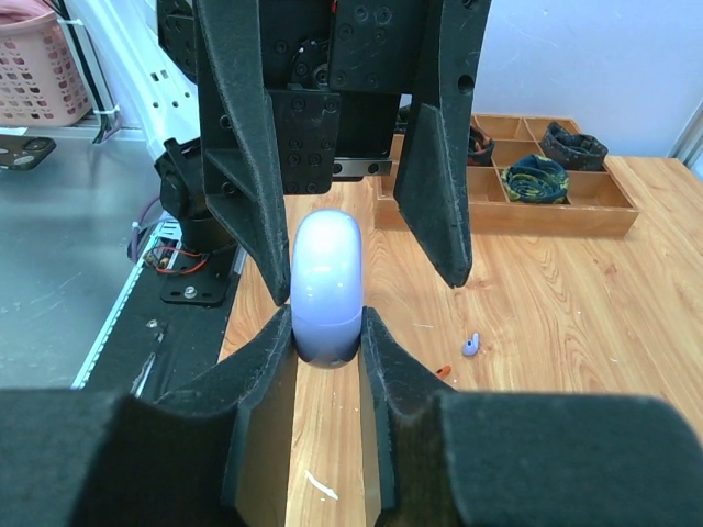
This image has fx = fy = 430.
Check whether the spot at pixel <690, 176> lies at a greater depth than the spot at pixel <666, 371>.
yes
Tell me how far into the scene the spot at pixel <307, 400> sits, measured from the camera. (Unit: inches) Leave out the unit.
15.8
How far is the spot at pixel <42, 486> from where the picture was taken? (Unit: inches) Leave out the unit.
1.2
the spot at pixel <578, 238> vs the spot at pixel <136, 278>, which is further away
spot at pixel <578, 238>
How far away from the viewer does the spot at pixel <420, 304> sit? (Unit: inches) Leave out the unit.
19.3
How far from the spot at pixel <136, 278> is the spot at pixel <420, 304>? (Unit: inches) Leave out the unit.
13.1
